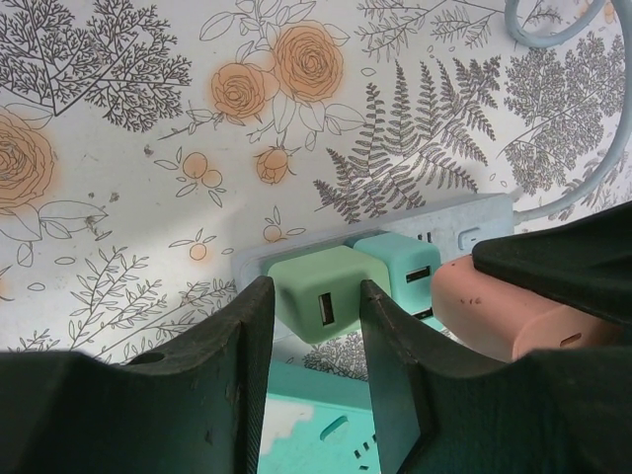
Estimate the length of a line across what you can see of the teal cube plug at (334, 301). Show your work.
Real span ≈ 3.6 cm
Endpoints: (322, 250), (342, 334)
Apparent span = √((342 - 322)² + (334 - 250)²) = 86 px
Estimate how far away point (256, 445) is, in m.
0.11
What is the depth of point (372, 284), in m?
0.13
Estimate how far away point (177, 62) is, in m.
0.18
